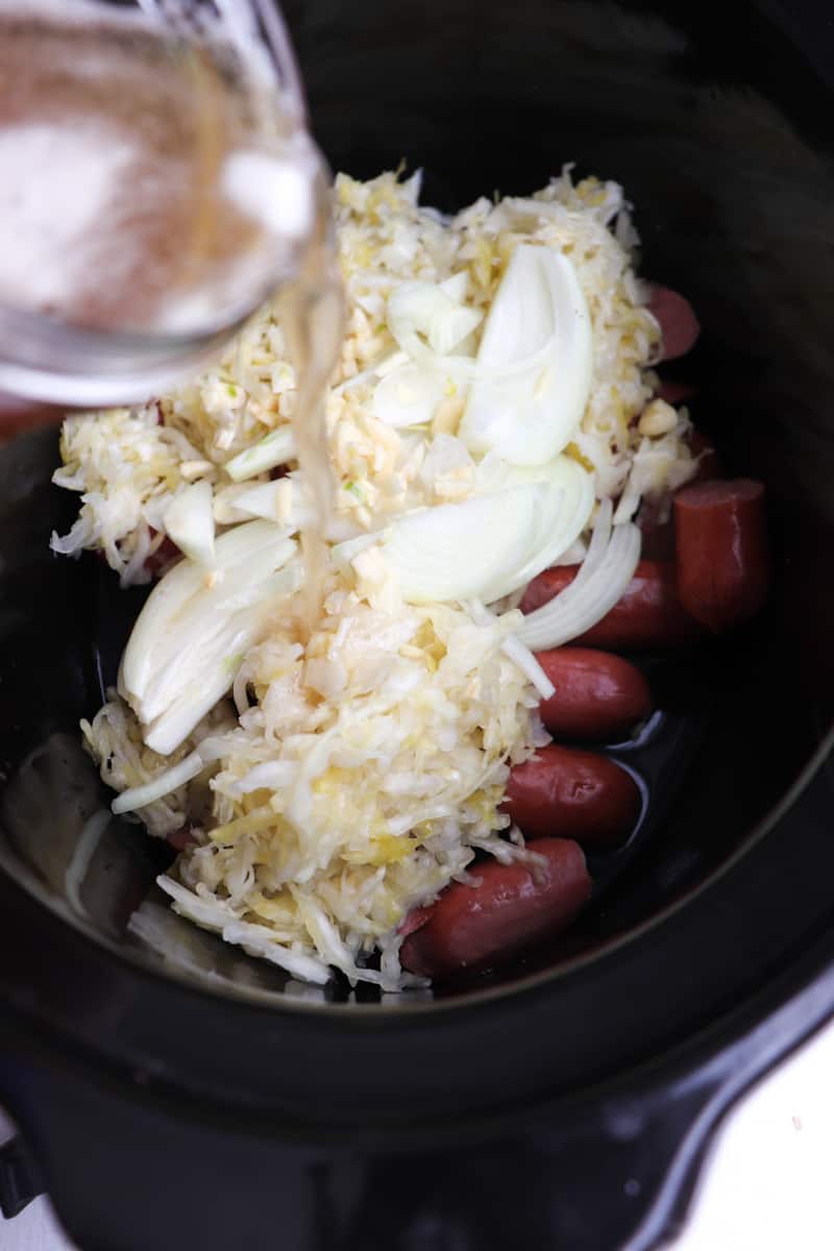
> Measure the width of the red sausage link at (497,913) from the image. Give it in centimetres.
2.4 centimetres
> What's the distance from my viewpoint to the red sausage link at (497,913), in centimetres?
43.0 centimetres
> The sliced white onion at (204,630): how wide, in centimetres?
2.9 centimetres
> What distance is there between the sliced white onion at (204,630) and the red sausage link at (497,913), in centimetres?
10.9 centimetres
